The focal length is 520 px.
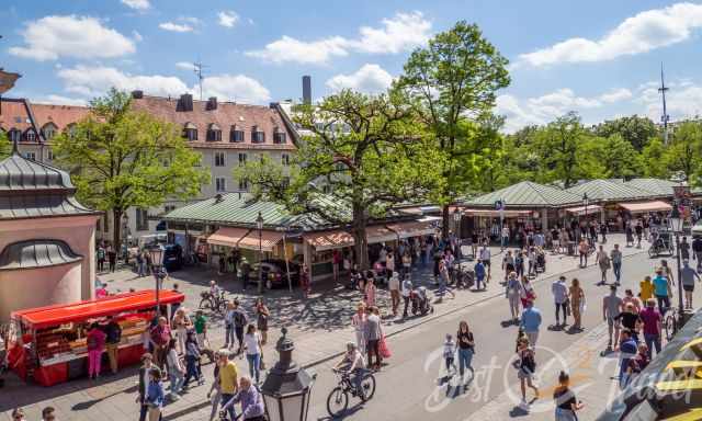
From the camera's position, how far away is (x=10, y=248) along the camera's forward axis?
58.5 feet

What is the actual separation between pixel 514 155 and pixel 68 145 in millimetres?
53407

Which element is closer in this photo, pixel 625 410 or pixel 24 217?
pixel 625 410

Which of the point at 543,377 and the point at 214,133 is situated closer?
the point at 543,377

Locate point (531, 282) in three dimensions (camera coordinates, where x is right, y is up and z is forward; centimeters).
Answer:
(857, -341, 2458)

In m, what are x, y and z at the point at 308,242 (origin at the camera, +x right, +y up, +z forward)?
(-2.08, -1.59, 25.47)

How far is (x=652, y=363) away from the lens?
20.0 feet

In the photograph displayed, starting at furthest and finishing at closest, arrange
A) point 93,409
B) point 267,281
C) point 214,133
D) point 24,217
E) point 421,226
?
point 214,133 > point 421,226 > point 267,281 > point 24,217 > point 93,409

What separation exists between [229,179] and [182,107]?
9.36m

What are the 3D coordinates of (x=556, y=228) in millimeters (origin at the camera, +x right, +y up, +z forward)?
(15248, -1342, 38375)

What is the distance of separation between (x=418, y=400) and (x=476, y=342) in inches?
184

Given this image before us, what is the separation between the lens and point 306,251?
25.6 m

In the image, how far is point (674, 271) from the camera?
24172 mm

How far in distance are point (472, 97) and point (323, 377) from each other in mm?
22827

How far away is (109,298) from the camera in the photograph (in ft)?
53.9

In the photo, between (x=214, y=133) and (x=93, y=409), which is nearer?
(x=93, y=409)

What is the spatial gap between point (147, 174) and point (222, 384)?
30145mm

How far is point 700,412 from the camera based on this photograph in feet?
14.0

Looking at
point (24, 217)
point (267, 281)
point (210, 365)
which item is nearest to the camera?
point (210, 365)

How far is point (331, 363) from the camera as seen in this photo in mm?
14930

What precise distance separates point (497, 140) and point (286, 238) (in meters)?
15.1

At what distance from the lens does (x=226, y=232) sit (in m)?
29.6

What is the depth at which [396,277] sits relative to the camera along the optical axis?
19828 mm
